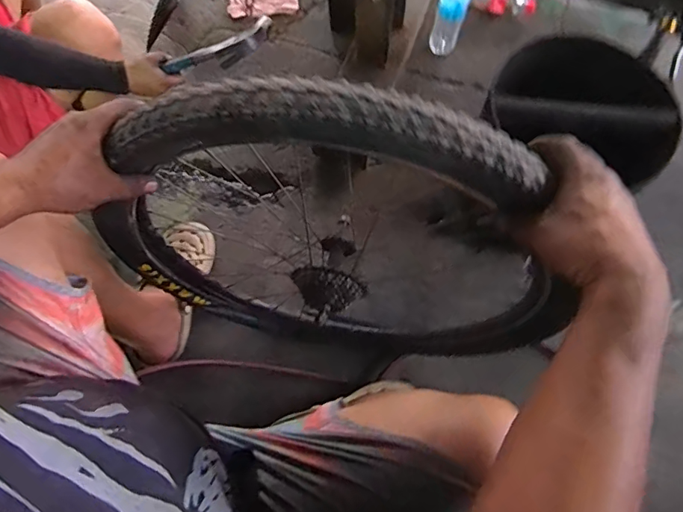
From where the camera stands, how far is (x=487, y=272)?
3.125ft

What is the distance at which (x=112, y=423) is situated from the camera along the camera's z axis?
14.86 inches

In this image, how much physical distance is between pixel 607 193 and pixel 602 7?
1.02 m

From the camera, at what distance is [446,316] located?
921 millimetres

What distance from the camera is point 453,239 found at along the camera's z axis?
991 millimetres

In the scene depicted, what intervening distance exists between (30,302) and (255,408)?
43.7 centimetres

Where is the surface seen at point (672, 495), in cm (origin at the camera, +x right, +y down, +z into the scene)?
(64.8, 46.9, 93.5)

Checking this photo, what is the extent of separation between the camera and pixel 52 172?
441mm

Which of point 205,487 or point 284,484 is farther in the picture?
point 284,484

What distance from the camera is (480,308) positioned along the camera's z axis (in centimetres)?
90.4

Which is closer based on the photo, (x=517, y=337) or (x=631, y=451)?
(x=631, y=451)

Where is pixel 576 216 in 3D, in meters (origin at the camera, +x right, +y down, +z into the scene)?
(0.185, -0.031, 0.376)

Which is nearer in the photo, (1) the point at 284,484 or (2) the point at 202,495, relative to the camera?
(2) the point at 202,495

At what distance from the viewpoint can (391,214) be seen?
1.01m

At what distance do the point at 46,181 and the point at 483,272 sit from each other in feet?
2.51

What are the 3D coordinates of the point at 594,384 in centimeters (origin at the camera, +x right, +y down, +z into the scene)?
(17.1, 8.7, 32.2)

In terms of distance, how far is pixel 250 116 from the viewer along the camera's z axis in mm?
381

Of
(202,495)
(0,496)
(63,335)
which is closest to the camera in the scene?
(0,496)

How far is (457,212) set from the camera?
997 mm

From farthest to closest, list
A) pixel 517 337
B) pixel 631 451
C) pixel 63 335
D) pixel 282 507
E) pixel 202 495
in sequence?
pixel 517 337 → pixel 63 335 → pixel 282 507 → pixel 202 495 → pixel 631 451

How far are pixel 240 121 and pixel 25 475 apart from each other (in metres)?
0.28

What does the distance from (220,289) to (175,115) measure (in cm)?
48.4

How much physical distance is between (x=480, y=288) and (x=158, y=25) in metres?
1.01
